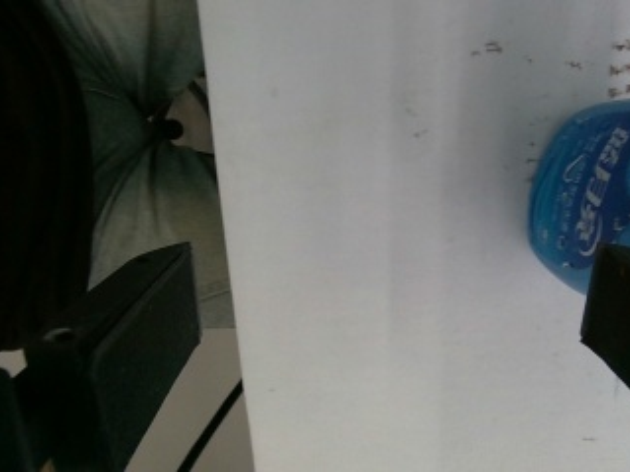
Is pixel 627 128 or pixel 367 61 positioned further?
pixel 367 61

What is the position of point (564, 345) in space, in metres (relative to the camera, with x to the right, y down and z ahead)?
(0.152, 0.067, 0.248)

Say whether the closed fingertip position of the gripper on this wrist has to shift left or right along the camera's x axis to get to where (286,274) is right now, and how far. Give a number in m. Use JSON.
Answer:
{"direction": "left", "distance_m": 0.035}

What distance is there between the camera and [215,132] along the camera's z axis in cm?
26.0

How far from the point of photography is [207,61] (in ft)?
0.83

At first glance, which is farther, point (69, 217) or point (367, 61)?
point (69, 217)

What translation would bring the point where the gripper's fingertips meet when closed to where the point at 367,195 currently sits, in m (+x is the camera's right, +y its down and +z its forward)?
(0.013, -0.030, 0.140)

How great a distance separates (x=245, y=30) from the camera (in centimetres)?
24.4

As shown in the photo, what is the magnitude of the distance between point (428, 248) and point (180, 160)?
30.0 cm

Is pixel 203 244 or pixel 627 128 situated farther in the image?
pixel 203 244

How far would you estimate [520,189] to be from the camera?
0.771ft

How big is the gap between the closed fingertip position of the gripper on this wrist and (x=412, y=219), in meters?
0.14

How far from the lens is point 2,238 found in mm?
360

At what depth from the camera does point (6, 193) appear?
351mm

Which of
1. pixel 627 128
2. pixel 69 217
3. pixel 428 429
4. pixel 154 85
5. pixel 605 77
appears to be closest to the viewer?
pixel 627 128

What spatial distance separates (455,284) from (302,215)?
102 millimetres

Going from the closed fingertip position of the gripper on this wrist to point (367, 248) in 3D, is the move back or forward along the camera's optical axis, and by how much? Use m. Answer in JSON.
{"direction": "forward", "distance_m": 0.147}

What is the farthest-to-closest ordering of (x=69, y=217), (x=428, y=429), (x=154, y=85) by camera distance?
(x=154, y=85), (x=69, y=217), (x=428, y=429)

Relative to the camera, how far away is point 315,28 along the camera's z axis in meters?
0.24

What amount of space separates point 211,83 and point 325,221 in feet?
0.34

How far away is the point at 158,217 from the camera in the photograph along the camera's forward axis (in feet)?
1.35

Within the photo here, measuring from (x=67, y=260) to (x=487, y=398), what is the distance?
360 millimetres

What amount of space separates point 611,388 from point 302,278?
0.20 m

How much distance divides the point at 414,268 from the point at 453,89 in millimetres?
105

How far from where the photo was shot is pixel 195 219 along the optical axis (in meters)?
0.42

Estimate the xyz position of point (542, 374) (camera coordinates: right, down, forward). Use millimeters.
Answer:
(141, 87, 255)

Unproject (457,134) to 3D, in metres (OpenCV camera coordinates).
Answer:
(0.080, -0.057, 0.235)
